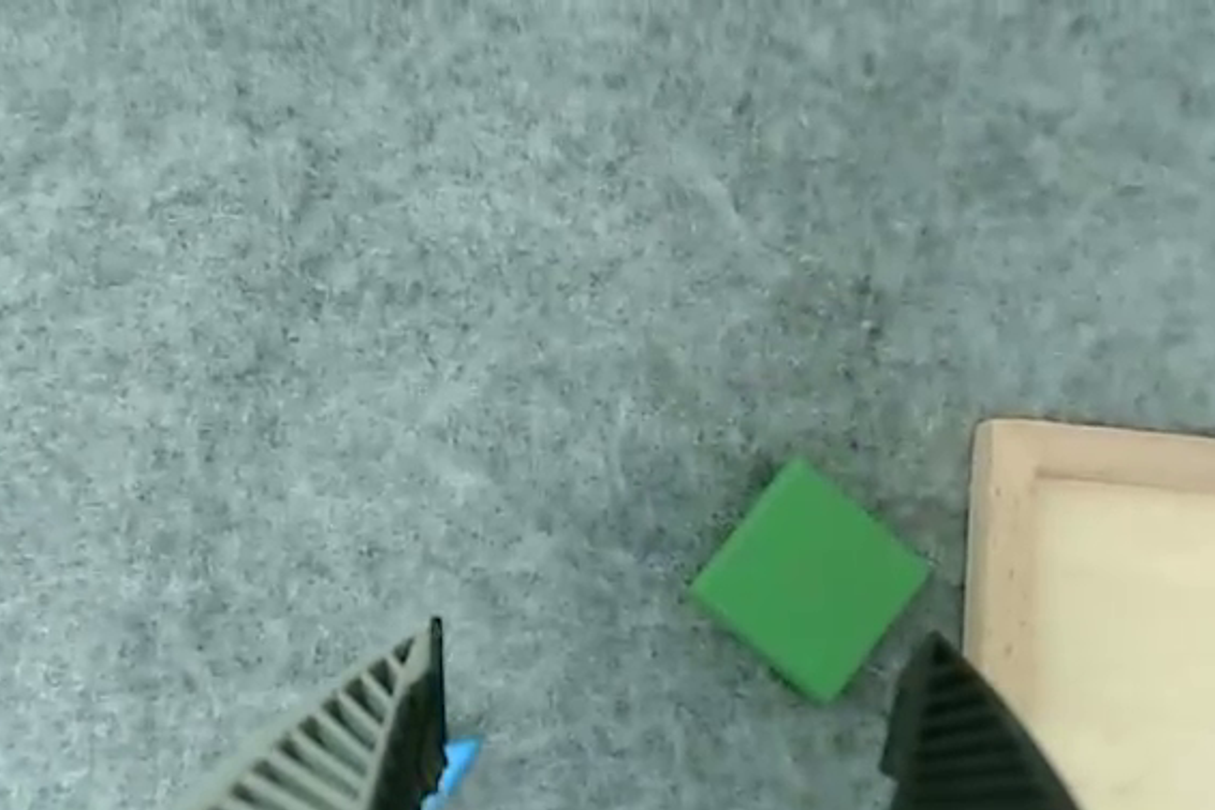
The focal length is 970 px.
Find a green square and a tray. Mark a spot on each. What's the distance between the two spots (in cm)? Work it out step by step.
Green square: at (812, 574), depth ≈ 17.9 cm
Tray: at (1104, 647), depth ≈ 18.0 cm
Difference across the image ≈ 5.5 cm
Depth difference = 18.0 − 17.9 = 0.1 cm
Straight-line distance = √(difference across the image² + depth difference²) = √(5.5² + 0.1²) = 5.5 cm
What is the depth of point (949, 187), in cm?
19.3
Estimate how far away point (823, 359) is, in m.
0.190
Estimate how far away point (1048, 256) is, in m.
0.193
